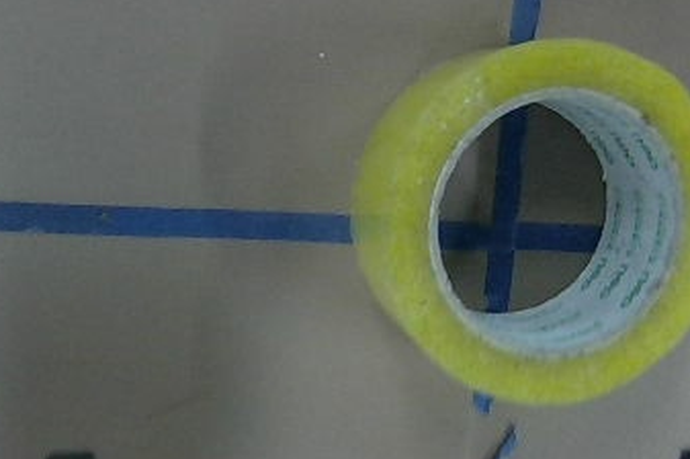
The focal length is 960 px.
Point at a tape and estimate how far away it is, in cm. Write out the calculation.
Pixel: (574, 347)
Edge pixels: (539, 42), (539, 402)
Apparent size = 402 - 42 = 360 px
Actual size ~ 11.0 cm
Distance from the camera = focal length * actual size / apparent size = 960 * 11.0 / 360 = 29.3 cm
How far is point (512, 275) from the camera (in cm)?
34.4
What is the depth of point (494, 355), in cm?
29.4
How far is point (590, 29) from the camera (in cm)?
33.6
